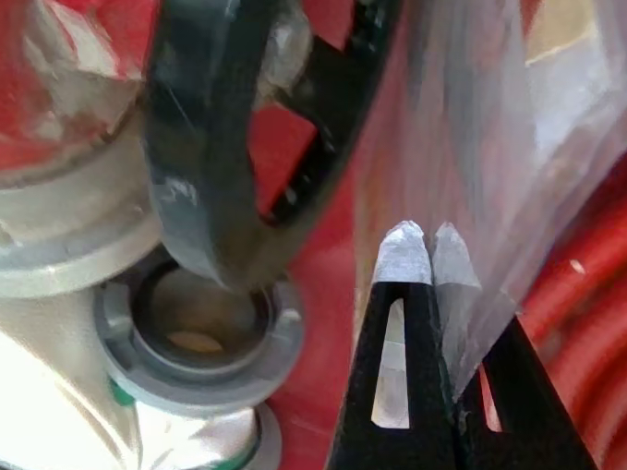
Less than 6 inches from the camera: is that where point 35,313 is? No.
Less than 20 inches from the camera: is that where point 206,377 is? Yes.
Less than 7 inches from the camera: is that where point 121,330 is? No.
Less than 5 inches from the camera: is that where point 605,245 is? No.
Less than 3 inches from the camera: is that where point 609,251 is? No.
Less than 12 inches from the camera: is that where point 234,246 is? Yes.
